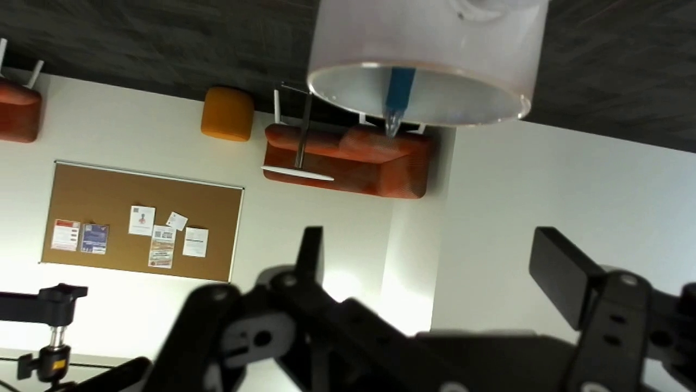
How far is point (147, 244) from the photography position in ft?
14.850

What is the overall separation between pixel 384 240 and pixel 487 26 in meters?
4.554

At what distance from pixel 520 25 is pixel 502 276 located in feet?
10.718

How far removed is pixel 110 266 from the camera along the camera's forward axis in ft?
14.771

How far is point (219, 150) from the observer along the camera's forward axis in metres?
4.486

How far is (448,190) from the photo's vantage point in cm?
306.5

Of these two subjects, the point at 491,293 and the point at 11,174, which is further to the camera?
the point at 11,174

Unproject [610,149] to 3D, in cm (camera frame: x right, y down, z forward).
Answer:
(205.3, -38.0, 316.2)

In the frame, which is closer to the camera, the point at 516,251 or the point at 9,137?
the point at 516,251

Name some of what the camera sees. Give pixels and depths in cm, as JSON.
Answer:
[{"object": "cup", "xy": [435, 38], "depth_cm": 12.5}]

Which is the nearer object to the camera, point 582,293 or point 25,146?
point 582,293

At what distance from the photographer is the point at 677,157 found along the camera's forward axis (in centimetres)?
320.5

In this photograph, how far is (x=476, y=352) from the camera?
0.090 m

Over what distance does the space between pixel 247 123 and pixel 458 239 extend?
244.6cm

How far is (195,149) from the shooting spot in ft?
14.672

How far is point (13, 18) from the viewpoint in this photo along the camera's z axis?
2.787 meters

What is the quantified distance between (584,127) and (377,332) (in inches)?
140.16

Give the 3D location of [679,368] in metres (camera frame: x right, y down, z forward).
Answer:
(0.093, 0.048, 0.113)
